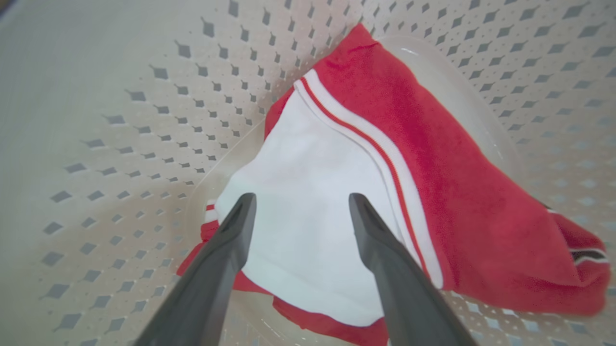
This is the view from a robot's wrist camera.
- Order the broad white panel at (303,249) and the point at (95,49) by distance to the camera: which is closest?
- The point at (95,49).
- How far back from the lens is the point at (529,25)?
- Approximately 12.0cm.
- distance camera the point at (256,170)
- Approximately 14.3cm.
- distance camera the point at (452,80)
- Approximately 17.9cm.
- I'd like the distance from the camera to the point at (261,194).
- Approximately 13.9cm.
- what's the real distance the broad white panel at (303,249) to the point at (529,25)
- Approximately 18.0cm.
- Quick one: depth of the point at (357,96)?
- Approximately 14.2cm.
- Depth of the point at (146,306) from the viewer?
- Approximately 13.4cm.
